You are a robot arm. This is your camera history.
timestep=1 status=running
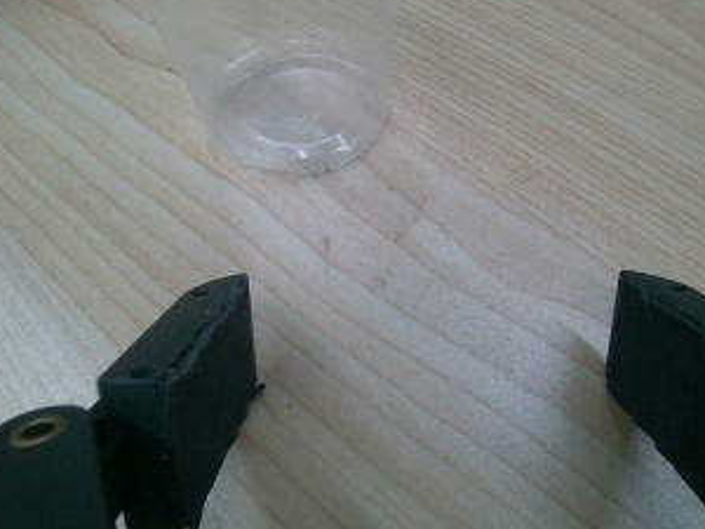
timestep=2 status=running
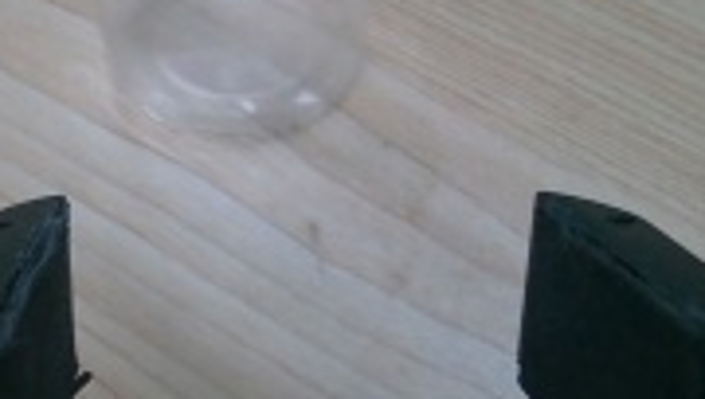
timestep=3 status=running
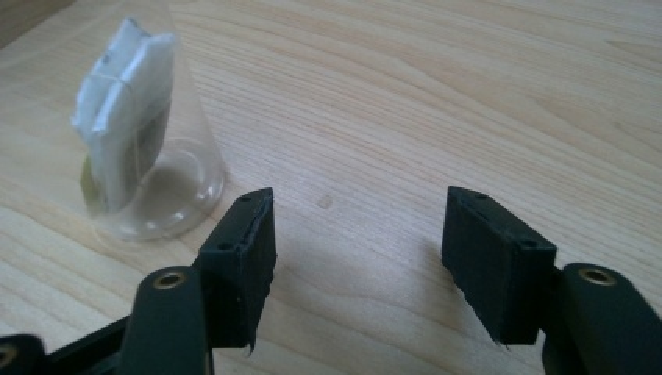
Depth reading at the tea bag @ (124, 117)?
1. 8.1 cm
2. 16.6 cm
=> 1. 8.1 cm
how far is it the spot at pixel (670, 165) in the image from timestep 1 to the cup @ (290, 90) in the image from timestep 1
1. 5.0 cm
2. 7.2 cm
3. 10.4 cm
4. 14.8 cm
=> 3. 10.4 cm
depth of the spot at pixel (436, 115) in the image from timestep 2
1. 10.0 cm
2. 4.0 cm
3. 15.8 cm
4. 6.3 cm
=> 3. 15.8 cm
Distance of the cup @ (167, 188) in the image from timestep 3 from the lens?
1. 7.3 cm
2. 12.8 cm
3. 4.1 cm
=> 2. 12.8 cm
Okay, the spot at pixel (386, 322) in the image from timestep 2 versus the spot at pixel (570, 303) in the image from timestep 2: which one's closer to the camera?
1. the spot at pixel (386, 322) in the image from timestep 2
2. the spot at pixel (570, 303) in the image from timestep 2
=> 2. the spot at pixel (570, 303) in the image from timestep 2
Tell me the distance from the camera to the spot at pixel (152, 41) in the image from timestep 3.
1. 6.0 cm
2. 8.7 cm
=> 2. 8.7 cm
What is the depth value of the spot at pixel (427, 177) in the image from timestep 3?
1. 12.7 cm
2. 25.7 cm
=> 1. 12.7 cm
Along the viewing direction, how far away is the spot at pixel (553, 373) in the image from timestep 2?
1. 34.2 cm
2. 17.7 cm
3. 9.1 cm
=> 3. 9.1 cm
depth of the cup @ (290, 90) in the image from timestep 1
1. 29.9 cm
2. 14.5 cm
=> 2. 14.5 cm
